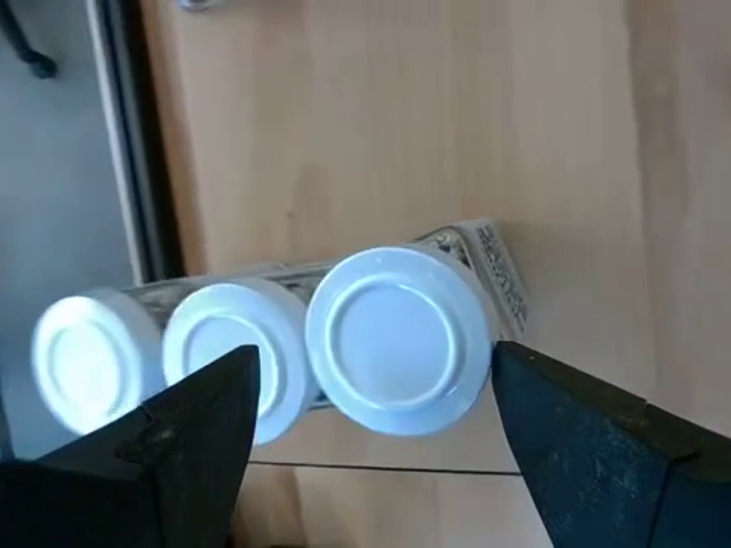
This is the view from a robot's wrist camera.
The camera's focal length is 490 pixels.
> Who is nearer to the camera, the surface at (x=401, y=497) or the surface at (x=558, y=34)? Use a full sentence.
Measured from the camera, the closer of the surface at (x=401, y=497) and the surface at (x=558, y=34) is the surface at (x=558, y=34).
> Give me the range from the camera to the surface at (x=431, y=122). Roughly is fine. Use a full sentence.
Seen from the camera, the surface at (x=431, y=122) lies at a depth of 8 inches.
> which is nearer, the surface at (x=594, y=61) or the surface at (x=360, y=442)
Use a full sentence.
In this photo, of the surface at (x=594, y=61) and the surface at (x=360, y=442), the one closer to the camera is the surface at (x=594, y=61).
> How far from the camera would you say the surface at (x=416, y=113) is? Roughly is fine. Use a full sentence.
The surface at (x=416, y=113) lies at roughly 8 inches from the camera.
> Please tell me the depth of the surface at (x=515, y=76) as seen from the camera. Roughly is fine. Use a full sentence.
From the lens, the surface at (x=515, y=76) is about 8 inches away.
